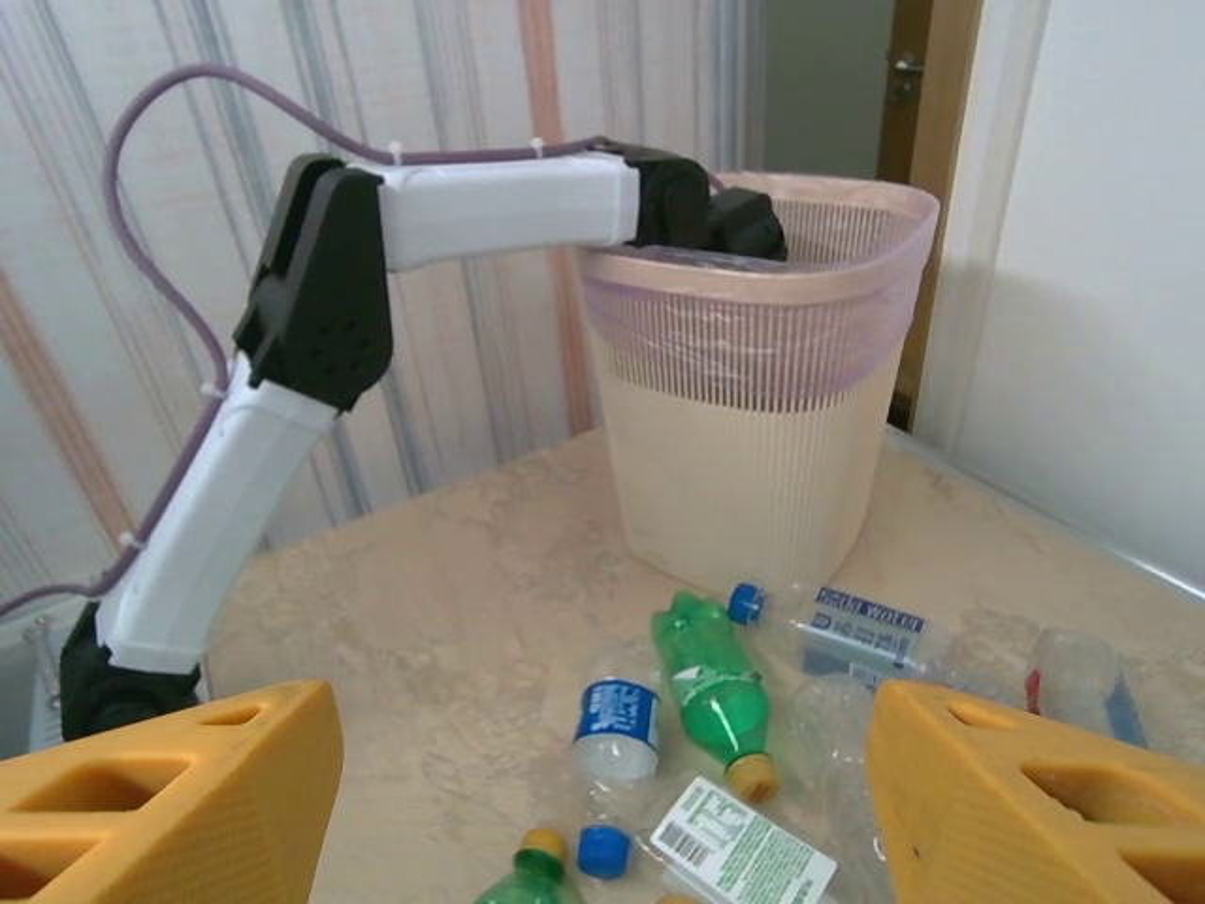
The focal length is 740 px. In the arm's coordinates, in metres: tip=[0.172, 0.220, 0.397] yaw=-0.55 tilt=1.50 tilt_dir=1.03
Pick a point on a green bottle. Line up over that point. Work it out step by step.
Green bottle: pixel (537, 876)
Spot straight below the gripper: below the image
Gap right in the image ≈ -0.065 m
Gap up in the image ≈ 0.177 m
Image right, in the arm's axes = (cos(yaw), sin(yaw)) = (cos(-0.55), sin(-0.55)) = (0.853, -0.523)
Image up, in the arm's axes = (-sin(yaw), cos(yaw)) = (0.523, 0.853)
Move = gap right * image right + gap up * image up = -0.065 * (0.853, -0.523) + 0.177 * (0.523, 0.853) = (0.037, 0.185) m
New position = tip + move = (0.172, 0.220) + (0.037, 0.185) = (0.209, 0.405) m
Length of the move = sqrt(0.037^2 + 0.185^2) = 0.189 m
Already lined up (within 0.02 m)? 0.189 >= 0.02, so no
